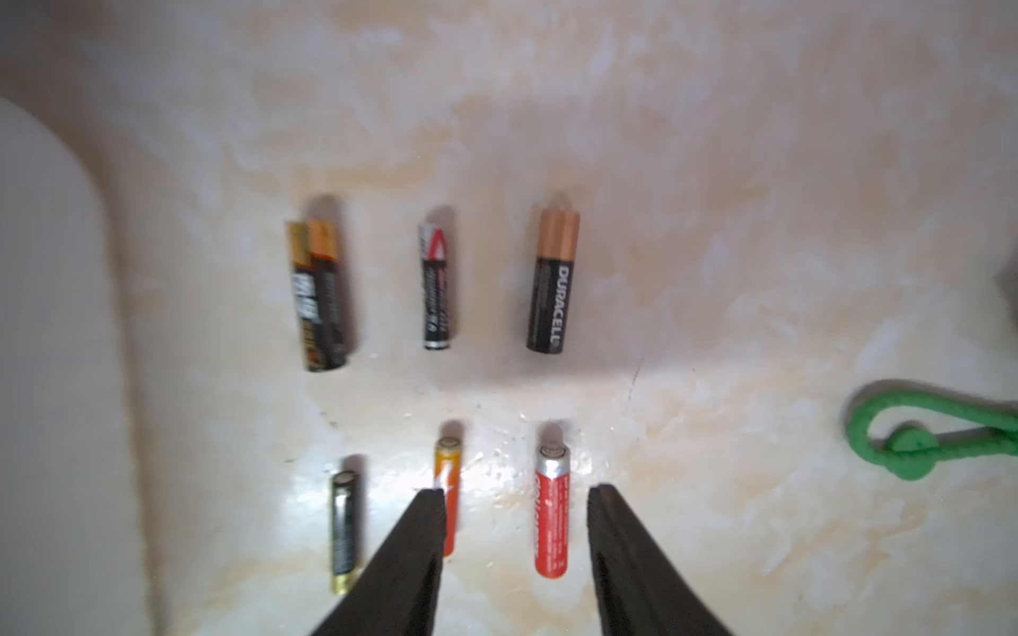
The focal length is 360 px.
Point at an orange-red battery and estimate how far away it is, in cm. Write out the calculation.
Position in the image: (450, 447)
Edge pixels: (445, 556), (448, 437)
Size in pixels = sqrt((448 - 445)^2 + (556 - 437)^2) = 119 px
Actual size: about 4.7 cm
Distance = focal length * actual size / size in pixels = 360 * 4.7 / 119 = 14.2 cm
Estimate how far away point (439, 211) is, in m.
0.14
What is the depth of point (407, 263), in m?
0.14
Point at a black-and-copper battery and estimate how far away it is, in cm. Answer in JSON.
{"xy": [560, 221], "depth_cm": 12.7}
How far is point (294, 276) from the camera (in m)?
0.12
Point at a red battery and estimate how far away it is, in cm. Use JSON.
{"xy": [553, 453], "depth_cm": 14.4}
